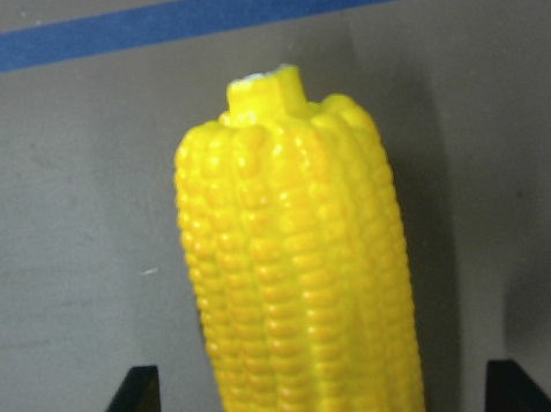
Vertical direction from the gripper axis to the corn in wrist view: Up
